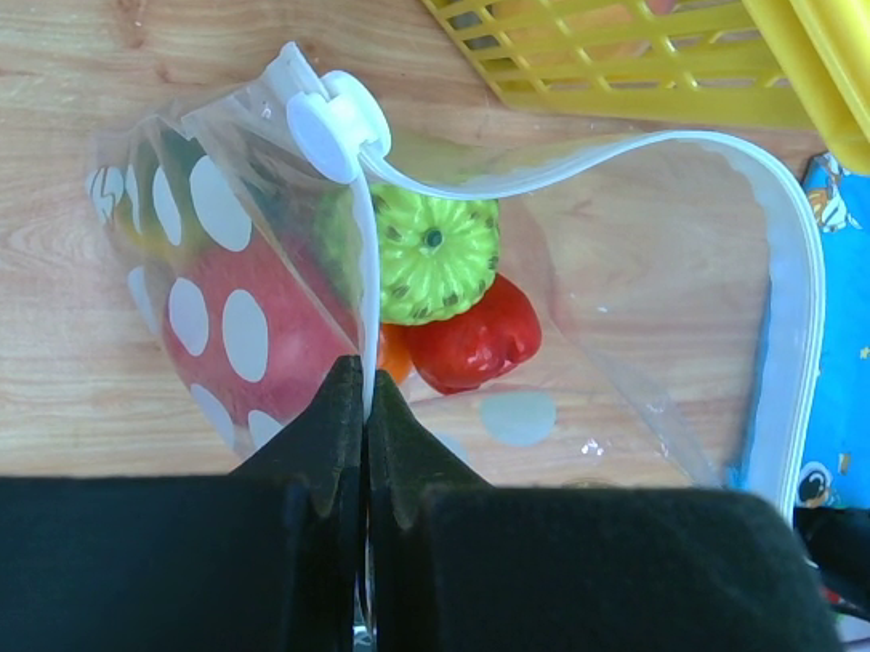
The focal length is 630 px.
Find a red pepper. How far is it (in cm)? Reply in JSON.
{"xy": [476, 340], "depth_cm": 27.7}
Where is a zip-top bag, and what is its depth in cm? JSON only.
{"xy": [616, 282], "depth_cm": 43.2}
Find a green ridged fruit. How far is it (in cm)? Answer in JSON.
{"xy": [435, 252], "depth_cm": 23.7}
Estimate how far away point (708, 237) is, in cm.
44.7
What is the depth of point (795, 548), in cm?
3.3
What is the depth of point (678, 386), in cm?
46.0
